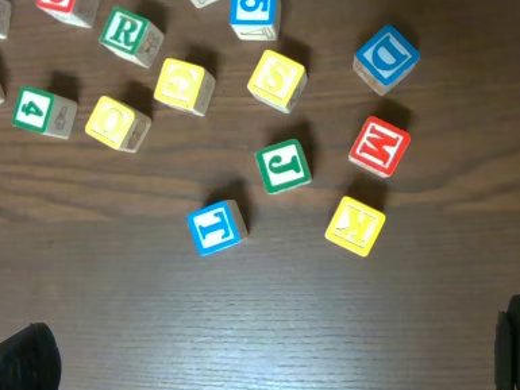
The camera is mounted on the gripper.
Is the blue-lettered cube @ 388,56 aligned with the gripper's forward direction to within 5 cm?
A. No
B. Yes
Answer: A. No
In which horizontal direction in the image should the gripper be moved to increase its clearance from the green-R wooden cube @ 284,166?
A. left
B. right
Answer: A. left
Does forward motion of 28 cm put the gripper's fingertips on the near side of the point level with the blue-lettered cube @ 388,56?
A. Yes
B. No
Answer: B. No
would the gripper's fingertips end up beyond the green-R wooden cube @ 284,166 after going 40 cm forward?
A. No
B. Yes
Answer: B. Yes
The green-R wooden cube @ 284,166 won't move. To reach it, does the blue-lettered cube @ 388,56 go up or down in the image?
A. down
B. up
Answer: A. down
